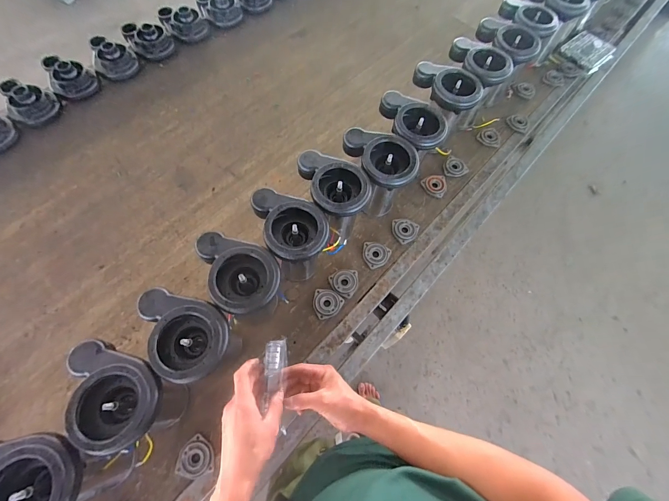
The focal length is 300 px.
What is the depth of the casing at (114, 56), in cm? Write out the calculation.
Edge pixels: (92, 59), (139, 59)
Actual span: about 14.0 cm
Span in the image = 139 - 92 = 47 px
Distance from the camera = focal length * actual span / span in the image = 300 * 14.0 / 47 = 89.4 cm
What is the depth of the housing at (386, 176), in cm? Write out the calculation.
Edge pixels: (377, 131), (377, 217)
Actual span: about 20.2 cm
Span in the image = 217 - 131 = 86 px
Distance from the camera = focal length * actual span / span in the image = 300 * 20.2 / 86 = 70.5 cm
